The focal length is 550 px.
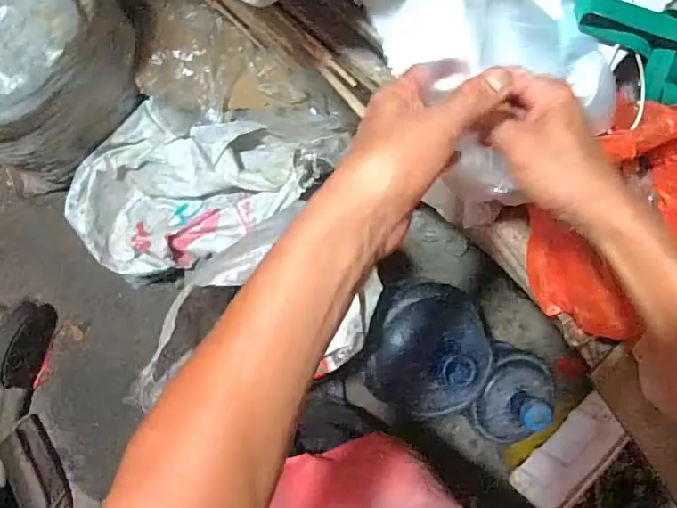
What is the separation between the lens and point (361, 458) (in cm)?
73.7

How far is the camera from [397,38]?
1.436ft

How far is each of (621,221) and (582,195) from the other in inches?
1.19

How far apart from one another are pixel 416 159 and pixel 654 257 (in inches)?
6.34

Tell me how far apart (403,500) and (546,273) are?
321 mm

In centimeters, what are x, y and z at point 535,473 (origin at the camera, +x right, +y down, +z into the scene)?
(34.8, 38.8, 87.4)

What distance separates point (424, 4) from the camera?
0.42 meters

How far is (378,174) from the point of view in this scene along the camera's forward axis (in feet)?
0.96

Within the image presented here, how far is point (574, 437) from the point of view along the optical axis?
0.86 metres

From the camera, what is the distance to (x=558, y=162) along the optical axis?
1.066 feet

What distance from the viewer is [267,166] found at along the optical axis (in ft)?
2.94

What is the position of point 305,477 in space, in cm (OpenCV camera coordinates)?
(-5.3, 31.7, 73.8)

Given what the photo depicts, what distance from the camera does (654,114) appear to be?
49.7cm

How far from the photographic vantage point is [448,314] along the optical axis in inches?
36.02

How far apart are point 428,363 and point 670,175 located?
490 millimetres

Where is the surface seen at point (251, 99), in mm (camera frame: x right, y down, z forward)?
(-164, -287, 984)
